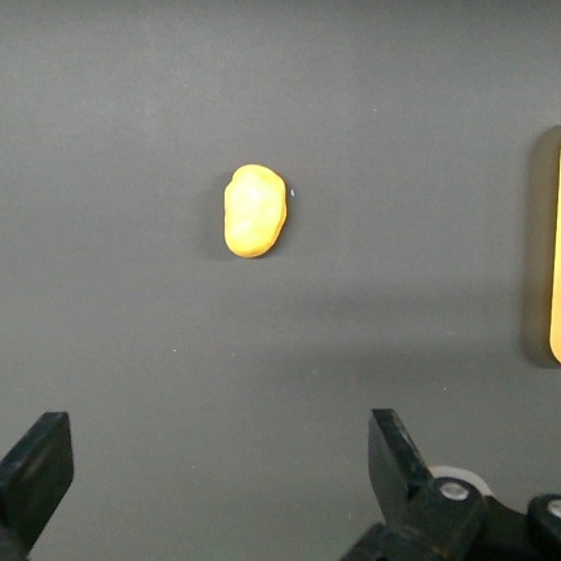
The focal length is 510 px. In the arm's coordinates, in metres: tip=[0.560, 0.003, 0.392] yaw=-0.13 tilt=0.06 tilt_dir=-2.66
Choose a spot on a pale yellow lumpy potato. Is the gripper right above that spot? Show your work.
Pale yellow lumpy potato: pixel (254, 196)
Going straight down, the gripper lands at: (263, 263)
Offset right in the picture ≈ -0.007 m
Offset up in the picture ≈ 0.074 m
Picture right, in the arm's axes = (cos(yaw), sin(yaw)) = (cos(-0.13), sin(-0.13)) = (0.992, -0.130)
Picture up, in the arm's axes = (-sin(yaw), cos(yaw)) = (0.130, 0.992)
Move = offset right · picture right + offset up · picture up = -0.007 · (0.992, -0.130) + 0.074 · (0.130, 0.992) = (0.003, 0.074) m
New position = tip + move = (0.560, 0.003) + (0.003, 0.074) = (0.563, 0.077) m
Length of the move = √(0.003² + 0.074²) = 0.074 m
Lined up (within 0.02 m)? 0.074 ≥ 0.02, so no
